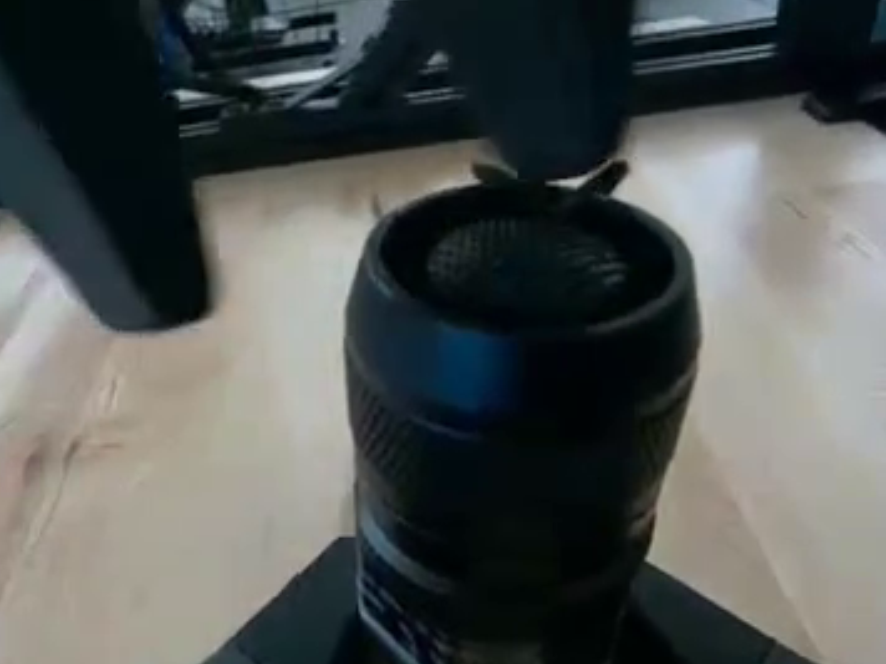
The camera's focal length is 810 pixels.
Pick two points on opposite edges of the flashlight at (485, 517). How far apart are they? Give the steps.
Physical size ≈ 2.7 cm
Edges: (357, 517), (653, 517)
Size in pixels = 653 − 357 = 296 px
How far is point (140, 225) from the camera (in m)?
0.063
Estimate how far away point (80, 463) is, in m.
0.251
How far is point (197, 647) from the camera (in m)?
0.190
